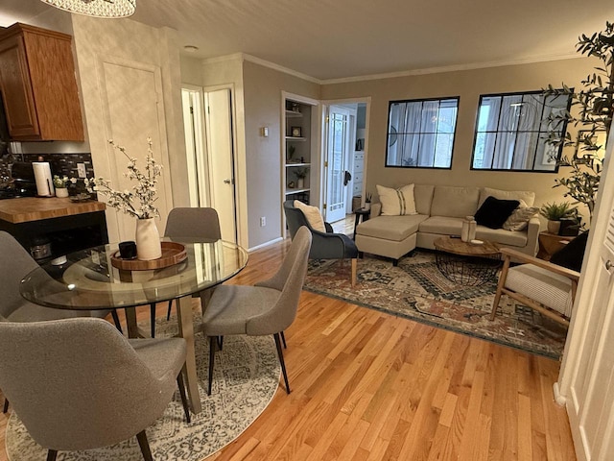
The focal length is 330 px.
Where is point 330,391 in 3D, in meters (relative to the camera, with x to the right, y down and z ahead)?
(0.14, 0.93, 1.89)

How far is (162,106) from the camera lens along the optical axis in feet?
10.6

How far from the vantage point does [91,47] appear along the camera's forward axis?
2.65m

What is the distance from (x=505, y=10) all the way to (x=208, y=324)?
10.4 ft

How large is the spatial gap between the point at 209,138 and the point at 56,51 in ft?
6.43

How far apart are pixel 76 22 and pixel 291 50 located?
2.04m

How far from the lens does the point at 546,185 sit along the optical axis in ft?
13.4

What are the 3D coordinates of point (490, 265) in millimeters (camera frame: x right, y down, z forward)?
(2181, 416, 3895)

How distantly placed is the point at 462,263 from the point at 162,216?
349cm

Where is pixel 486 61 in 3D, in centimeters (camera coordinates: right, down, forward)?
(228, -213, 416)

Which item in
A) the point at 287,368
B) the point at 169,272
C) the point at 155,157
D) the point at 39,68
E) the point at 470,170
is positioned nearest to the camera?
the point at 169,272

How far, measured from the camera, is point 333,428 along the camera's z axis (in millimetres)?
1638

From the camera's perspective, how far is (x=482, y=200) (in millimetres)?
4273

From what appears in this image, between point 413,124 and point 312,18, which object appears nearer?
point 312,18

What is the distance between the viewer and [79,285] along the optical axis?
5.13ft

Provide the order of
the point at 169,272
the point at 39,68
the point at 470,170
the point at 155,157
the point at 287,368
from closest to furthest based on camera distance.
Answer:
the point at 169,272 → the point at 287,368 → the point at 39,68 → the point at 155,157 → the point at 470,170

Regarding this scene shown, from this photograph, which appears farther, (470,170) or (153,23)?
(470,170)

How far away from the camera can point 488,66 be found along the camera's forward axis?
4.20 meters

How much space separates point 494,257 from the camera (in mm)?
3617

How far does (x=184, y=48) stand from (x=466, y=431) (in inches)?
167

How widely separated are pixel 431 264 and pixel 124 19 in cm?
394

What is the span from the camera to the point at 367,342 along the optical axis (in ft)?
7.77

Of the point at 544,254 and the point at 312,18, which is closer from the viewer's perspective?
the point at 312,18
